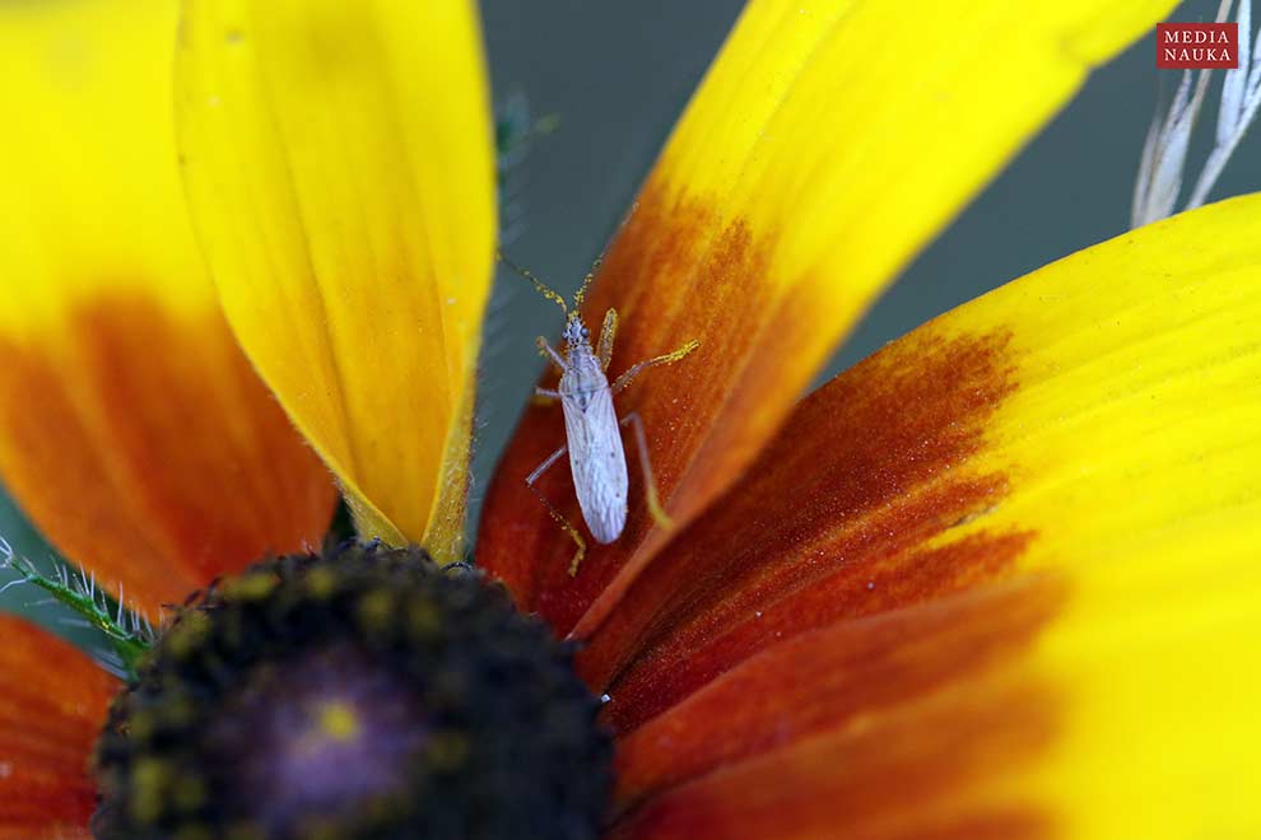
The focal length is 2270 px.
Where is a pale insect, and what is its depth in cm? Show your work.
Position in the image: (594, 423)
Endpoints: (596, 260), (606, 542)
Apparent size = √((606 - 596)² + (542 - 260)²) = 282 px
Actual size ≈ 1.1 cm
Distance from the camera = focal length · actual size / apparent size = 2270 · 1.1 / 282 = 8.9 cm
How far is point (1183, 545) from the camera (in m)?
0.066
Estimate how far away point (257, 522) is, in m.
0.089
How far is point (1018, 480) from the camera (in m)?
0.077
